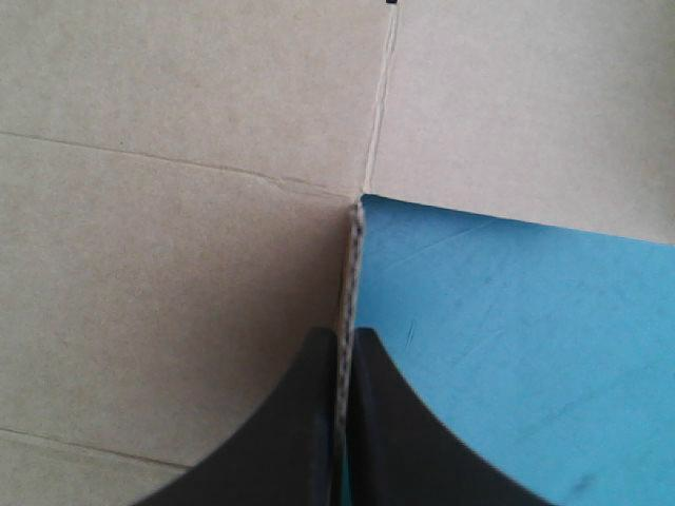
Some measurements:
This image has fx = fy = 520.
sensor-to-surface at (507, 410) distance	20.8 centimeters
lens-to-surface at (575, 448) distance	21.0 centimeters
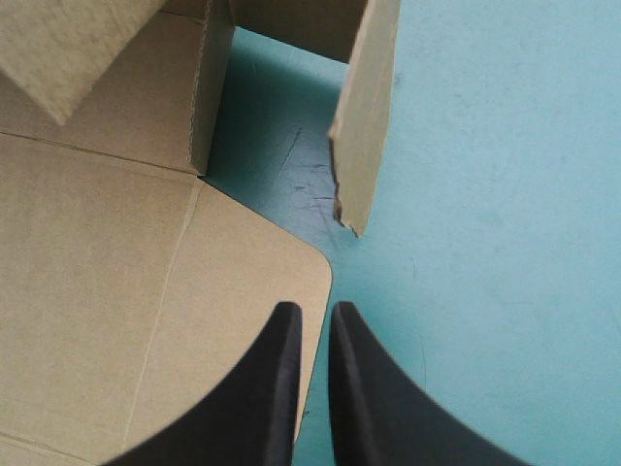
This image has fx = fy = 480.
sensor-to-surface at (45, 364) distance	29.8 centimeters
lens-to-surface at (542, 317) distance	27.8 centimeters
